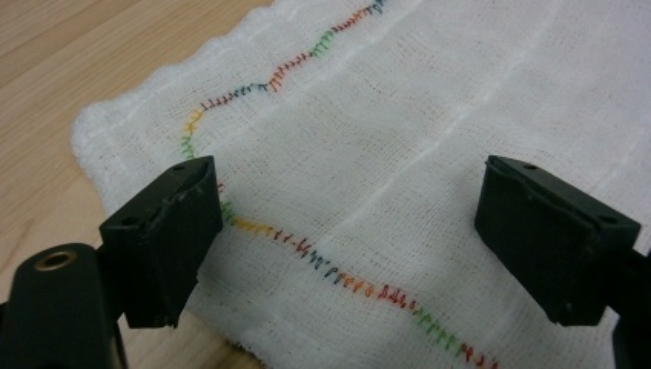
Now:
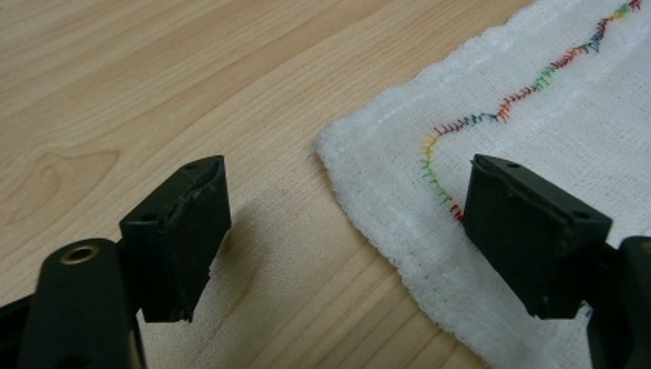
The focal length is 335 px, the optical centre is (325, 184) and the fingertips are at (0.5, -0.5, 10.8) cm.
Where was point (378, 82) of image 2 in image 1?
[148, 64]
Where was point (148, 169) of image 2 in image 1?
out of view
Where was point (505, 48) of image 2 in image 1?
[290, 16]
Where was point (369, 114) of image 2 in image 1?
[135, 95]
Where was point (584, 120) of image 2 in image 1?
[351, 81]
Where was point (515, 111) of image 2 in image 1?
[287, 78]
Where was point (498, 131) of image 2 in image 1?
[264, 100]
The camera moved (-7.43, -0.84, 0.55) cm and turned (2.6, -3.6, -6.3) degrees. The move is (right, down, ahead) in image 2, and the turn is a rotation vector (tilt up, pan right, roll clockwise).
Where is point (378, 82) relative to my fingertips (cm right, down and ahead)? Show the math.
In image 1: (148, 64)
Lens distortion: small
Without the rotation = (148, 64) rotated by (-2.6, 3.6, 6.3) degrees = (189, 67)
Shift in x = 189 - 378 = -189 px
Pixels from centre = 189 - 325 = -136 px
Depth = (focal length * move right - pixels from centre * move ahead) / shift = (335 * (-7.43) - (-136) * 0.55) / (-189) = (-2489.05 - (-74.8)) / (-189) = -2414.25 / (-189) = 12.8 cm
Right of the camera = (x - centre x) * depth / focal length = (378 - 325) * 12.8 / 335 = 2.0 cm
Down from the camera = (y - centre y) * depth / focal length = (82 - 184) * 12.8 / 335 = -3.9 cm
From the fingertips = (right, down, depth) - fingertips = (2.0, -3.9, 12.8) - (0.5, -0.5, 10.8) = (1.5, -3.4, 2.0) cm
Between the fingers? no
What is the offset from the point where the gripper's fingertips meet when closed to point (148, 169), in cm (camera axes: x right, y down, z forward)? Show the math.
In image 1: out of view, so can't triangulate
Depth by eye: about 11.3 cm
Right of the camera = (x - centre x) * depth / focal length = (148 - 325) * 11.3 / 335 = -6.0 cm
Down from the camera = (y - centre y) * depth / focal length = (169 - 184) * 11.3 / 335 = -0.5 cm
From the fingertips = (right, down, depth) - fingertips = (-6.0, -0.5, 11.3) - (0.5, -0.5, 10.8) = (-6.5, 0.0, 0.5) cm
Between the fingers? no
